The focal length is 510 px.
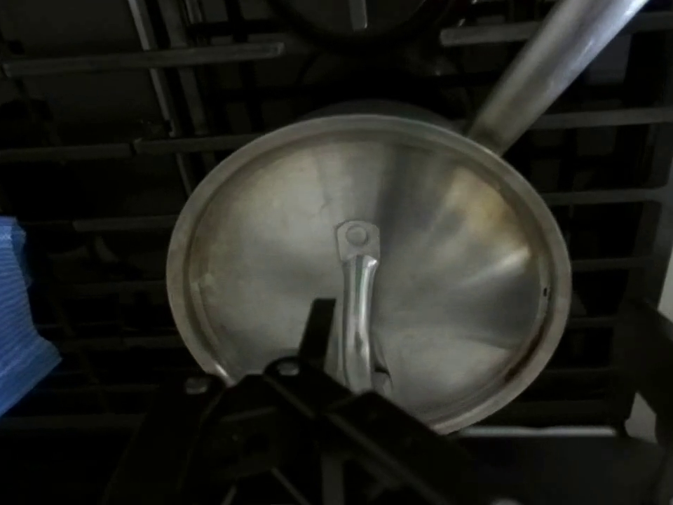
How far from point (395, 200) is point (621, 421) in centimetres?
33.9

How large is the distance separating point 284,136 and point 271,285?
8.0 centimetres

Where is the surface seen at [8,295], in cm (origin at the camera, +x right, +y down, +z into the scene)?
(-21.0, 2.8, 35.1)

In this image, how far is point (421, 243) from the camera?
0.771ft

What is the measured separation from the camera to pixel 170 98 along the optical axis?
1.098ft

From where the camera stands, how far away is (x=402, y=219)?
0.759 feet

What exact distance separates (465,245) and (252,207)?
10.0cm

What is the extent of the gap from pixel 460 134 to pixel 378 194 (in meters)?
0.044

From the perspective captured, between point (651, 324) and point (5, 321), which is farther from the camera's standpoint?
point (5, 321)

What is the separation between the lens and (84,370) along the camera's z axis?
0.444 meters

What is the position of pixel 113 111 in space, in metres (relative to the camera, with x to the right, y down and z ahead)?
(-0.143, -0.091, 0.346)

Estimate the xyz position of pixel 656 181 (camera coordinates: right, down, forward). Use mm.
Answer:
(201, -45, 307)

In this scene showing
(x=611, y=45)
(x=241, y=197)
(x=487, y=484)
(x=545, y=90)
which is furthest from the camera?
(x=611, y=45)

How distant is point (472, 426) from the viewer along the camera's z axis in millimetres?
419

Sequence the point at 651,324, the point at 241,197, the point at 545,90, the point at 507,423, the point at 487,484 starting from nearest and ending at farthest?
the point at 487,484, the point at 651,324, the point at 545,90, the point at 241,197, the point at 507,423

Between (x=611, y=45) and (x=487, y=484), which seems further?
(x=611, y=45)

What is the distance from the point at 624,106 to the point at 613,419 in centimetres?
27.0

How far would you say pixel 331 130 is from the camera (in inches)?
8.26

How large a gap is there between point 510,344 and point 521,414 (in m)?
0.186

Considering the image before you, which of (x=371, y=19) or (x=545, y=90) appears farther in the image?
(x=371, y=19)

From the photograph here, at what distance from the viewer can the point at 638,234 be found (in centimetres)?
32.8

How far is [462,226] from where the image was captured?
0.229 metres

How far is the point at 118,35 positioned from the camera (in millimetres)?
324
